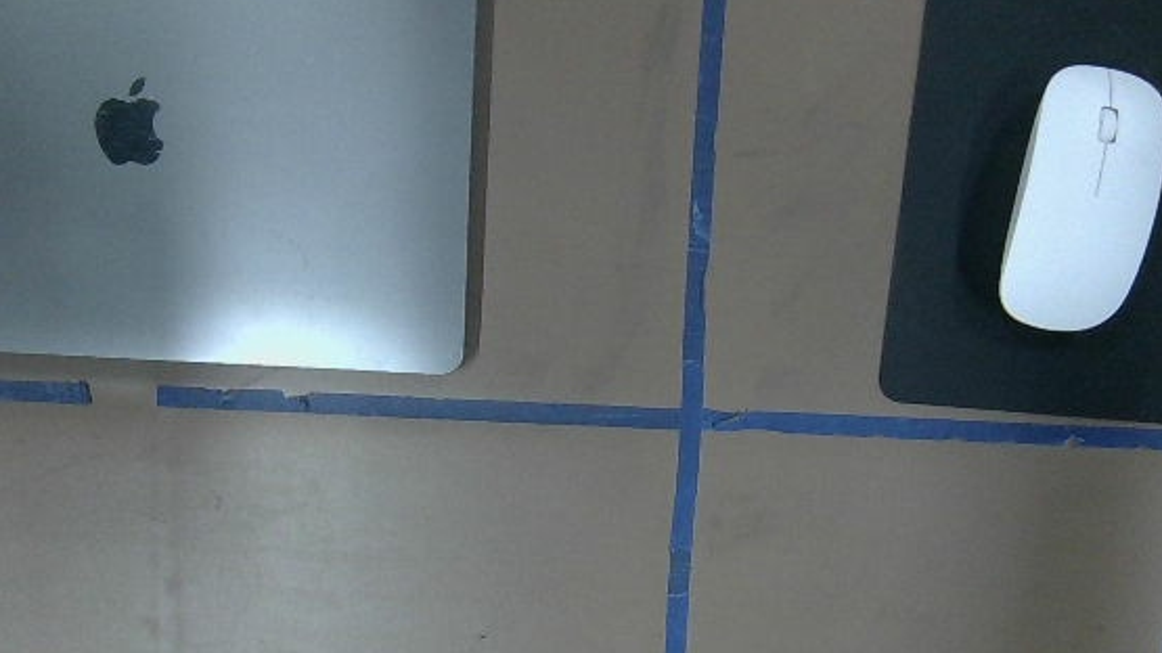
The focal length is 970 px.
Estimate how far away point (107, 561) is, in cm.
47.0
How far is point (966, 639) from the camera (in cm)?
46.6
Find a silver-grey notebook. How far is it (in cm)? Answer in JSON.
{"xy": [189, 183], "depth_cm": 43.5}
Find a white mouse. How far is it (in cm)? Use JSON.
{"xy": [1083, 195], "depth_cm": 41.2}
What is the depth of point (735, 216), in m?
0.439
